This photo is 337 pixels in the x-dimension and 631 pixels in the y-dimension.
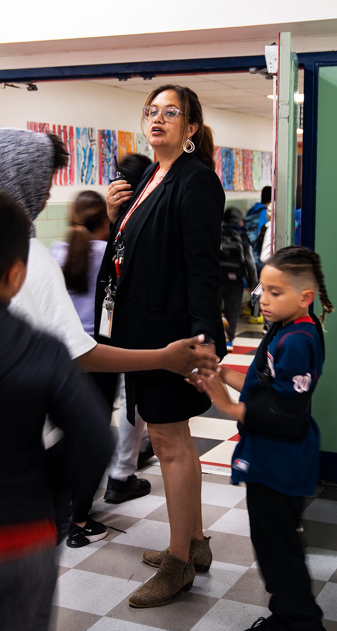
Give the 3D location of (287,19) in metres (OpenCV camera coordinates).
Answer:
(0.52, -1.30, 2.96)

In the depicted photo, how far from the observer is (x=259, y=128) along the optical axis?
1170 centimetres

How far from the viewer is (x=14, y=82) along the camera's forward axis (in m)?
3.87

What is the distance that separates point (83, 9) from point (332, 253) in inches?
66.5

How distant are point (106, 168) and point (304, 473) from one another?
5.94 m

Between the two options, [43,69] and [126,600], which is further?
[43,69]

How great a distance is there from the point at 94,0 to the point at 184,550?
8.38 ft

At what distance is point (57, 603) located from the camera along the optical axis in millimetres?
2260

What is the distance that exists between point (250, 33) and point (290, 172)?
89 cm

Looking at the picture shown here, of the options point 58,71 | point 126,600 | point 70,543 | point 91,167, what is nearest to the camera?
point 126,600

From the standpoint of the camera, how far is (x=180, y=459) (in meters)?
2.25

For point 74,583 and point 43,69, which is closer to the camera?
point 74,583

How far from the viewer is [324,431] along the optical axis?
332cm

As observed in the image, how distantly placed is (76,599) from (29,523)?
4.39ft

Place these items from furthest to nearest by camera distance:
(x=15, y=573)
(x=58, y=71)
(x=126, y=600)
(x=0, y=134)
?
(x=58, y=71)
(x=126, y=600)
(x=0, y=134)
(x=15, y=573)

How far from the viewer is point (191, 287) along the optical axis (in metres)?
2.11

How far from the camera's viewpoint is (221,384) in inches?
76.3

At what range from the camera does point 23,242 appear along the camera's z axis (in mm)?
1133

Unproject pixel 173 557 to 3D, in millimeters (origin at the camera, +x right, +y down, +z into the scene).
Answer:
(16, 813, 2268)

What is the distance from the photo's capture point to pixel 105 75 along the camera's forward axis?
3.57m

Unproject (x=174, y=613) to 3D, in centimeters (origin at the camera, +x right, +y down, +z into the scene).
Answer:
(2, 97, 220)

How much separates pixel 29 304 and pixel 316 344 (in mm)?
875

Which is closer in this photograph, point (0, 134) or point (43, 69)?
point (0, 134)
